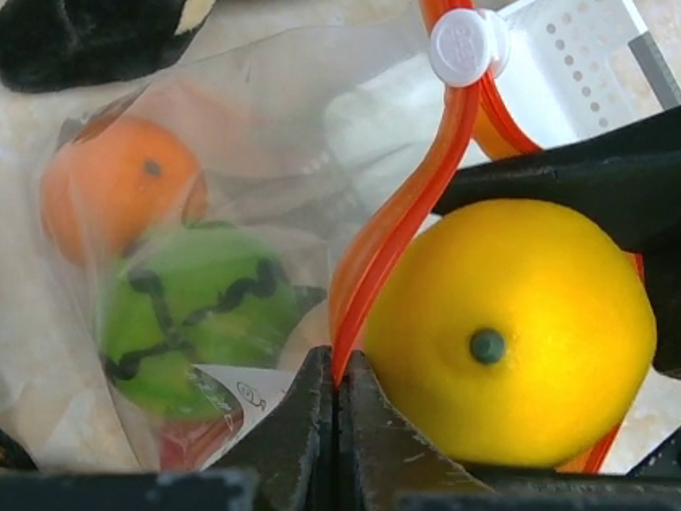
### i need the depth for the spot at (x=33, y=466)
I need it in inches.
12.3

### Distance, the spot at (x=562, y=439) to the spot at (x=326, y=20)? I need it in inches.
15.3

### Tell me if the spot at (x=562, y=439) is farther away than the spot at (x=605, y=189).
No

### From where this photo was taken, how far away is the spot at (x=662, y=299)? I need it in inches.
7.1

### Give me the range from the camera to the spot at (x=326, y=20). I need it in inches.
17.8

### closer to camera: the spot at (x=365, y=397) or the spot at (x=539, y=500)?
spot at (x=539, y=500)

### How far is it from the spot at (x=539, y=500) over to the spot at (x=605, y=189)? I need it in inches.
5.3

